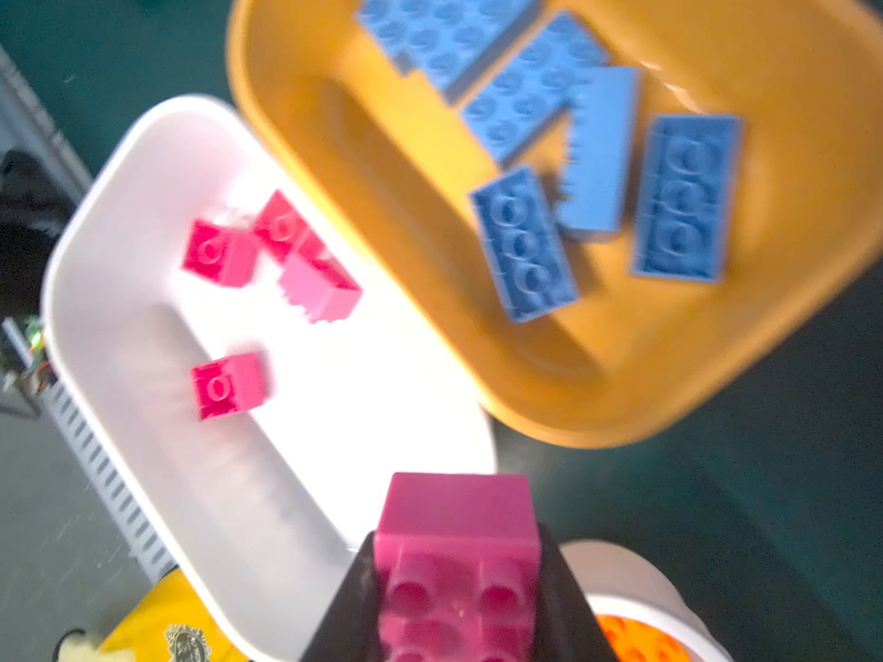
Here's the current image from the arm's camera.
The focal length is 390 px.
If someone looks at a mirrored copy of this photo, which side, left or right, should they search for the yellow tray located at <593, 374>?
left
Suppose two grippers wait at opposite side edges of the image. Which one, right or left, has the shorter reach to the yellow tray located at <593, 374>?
right
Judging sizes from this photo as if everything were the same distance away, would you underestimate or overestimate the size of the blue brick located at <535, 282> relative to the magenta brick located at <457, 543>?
underestimate
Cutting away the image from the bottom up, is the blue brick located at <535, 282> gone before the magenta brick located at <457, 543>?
no
